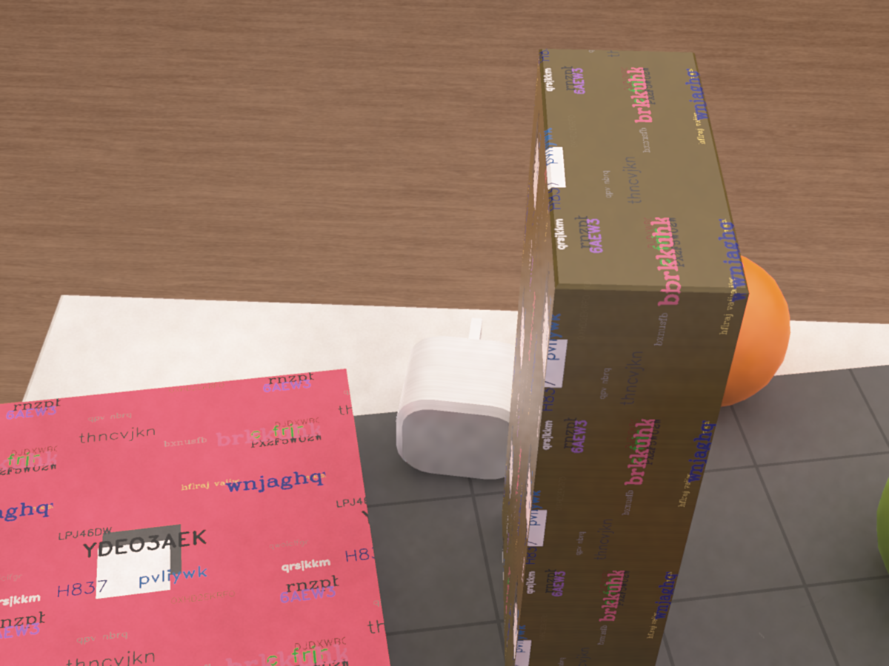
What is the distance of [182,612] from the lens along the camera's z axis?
1.273ft

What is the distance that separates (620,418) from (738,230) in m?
1.696

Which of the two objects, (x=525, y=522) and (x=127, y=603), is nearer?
(x=525, y=522)

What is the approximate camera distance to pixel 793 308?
179.8 cm

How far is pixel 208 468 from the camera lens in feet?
1.406

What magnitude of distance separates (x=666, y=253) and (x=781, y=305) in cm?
21.9

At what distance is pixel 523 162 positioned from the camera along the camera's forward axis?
203.3 cm

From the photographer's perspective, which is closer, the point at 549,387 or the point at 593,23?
the point at 549,387

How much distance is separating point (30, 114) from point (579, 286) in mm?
2014

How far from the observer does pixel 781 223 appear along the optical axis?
76.18 inches

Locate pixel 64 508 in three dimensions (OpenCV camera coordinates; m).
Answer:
(-0.125, 0.057, 0.415)

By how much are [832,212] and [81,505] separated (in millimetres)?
1715

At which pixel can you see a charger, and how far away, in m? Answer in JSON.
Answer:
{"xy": [457, 405], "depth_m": 0.439}

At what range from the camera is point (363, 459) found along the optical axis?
0.471 m

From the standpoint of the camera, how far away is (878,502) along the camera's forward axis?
1.512 feet

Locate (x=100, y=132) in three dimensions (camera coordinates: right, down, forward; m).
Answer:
(-0.563, -0.329, 2.073)

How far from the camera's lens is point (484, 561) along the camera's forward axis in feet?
1.442
